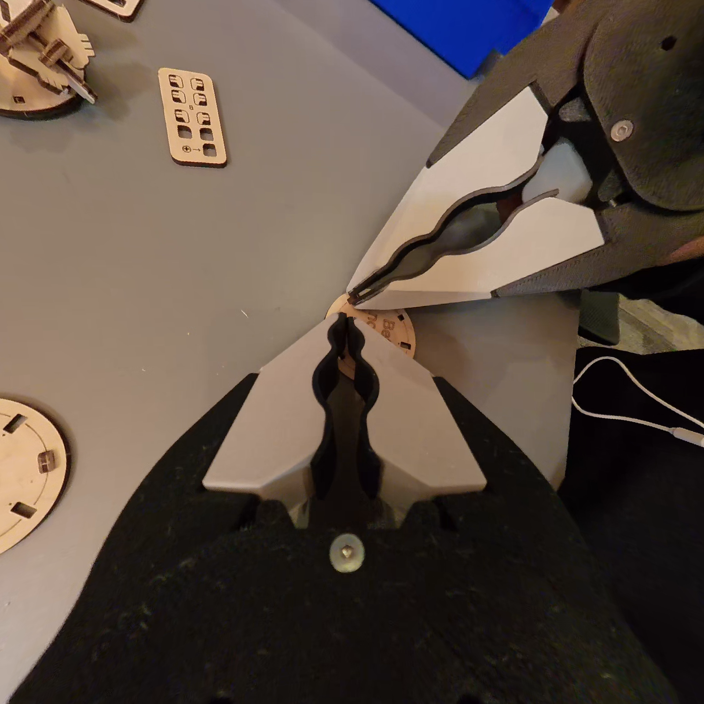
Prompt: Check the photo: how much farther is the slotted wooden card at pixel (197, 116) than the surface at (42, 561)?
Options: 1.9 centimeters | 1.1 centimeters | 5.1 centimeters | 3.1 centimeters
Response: 5.1 centimeters

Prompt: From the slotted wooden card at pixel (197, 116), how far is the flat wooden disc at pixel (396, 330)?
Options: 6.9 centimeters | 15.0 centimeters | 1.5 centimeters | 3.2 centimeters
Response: 15.0 centimeters

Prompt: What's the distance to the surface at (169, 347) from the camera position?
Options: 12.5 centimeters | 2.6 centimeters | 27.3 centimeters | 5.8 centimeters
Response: 12.5 centimeters

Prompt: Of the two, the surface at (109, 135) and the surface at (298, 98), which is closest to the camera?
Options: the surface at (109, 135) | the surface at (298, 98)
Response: the surface at (109, 135)

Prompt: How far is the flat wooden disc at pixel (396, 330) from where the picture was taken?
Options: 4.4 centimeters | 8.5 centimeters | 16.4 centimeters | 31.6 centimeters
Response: 16.4 centimeters

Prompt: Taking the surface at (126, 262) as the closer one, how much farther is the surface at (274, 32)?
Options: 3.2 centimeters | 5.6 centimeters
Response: 5.6 centimeters

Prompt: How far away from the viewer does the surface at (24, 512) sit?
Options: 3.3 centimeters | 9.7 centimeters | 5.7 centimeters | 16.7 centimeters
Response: 9.7 centimeters

